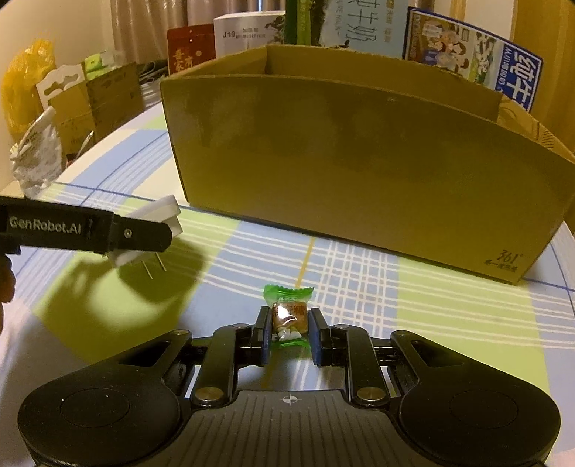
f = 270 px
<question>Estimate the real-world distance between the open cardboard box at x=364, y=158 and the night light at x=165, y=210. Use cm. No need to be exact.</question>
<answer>14</answer>
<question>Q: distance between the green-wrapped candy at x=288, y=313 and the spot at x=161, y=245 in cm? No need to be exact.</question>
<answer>9</answer>
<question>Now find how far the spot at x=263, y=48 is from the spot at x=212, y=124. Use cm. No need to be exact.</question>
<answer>21</answer>
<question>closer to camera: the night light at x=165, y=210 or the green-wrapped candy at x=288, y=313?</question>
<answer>green-wrapped candy</answer>
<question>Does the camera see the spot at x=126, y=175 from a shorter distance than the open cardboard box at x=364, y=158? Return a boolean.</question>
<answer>false</answer>
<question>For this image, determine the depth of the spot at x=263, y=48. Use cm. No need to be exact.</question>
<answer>31</answer>
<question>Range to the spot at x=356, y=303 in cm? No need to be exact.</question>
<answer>19</answer>
